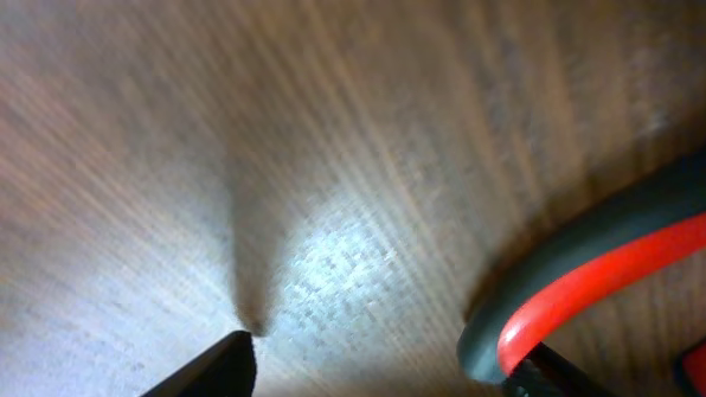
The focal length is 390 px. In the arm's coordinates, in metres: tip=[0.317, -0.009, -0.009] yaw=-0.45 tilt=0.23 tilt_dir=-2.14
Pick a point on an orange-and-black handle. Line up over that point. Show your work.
Orange-and-black handle: at (691, 205)
Where the gripper would land: (377, 329)
Error right in the image ≈ 0.051 m
Error up in the image ≈ 0.049 m
Image right, in the arm's axes = (cos(yaw), sin(yaw)) = (cos(-0.45), sin(-0.45)) = (0.900, -0.435)
Image up, in the arm's axes = (-sin(yaw), cos(yaw)) = (0.435, 0.900)
Move = error right · image right + error up · image up = 0.051 · (0.900, -0.435) + 0.049 · (0.435, 0.900) = (0.067, 0.022) m
Goal = tip + move = (0.317, -0.009) + (0.067, 0.022) = (0.384, 0.013) m
Length of the move = √(0.067² + 0.022²) = 0.071 m
Lined up to begin with (within 0.02 m)? 0.071 ≥ 0.02, so no
